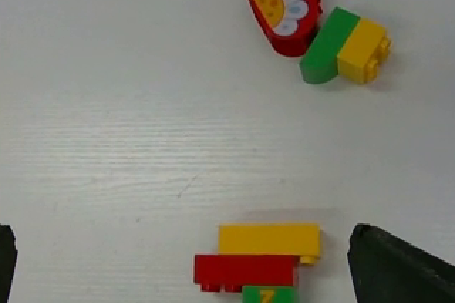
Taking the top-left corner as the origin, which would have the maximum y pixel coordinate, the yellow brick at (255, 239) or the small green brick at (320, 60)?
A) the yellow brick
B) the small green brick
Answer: A) the yellow brick
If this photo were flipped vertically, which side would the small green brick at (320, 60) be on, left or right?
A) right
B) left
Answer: A) right
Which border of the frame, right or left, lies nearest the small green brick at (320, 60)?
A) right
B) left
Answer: A) right
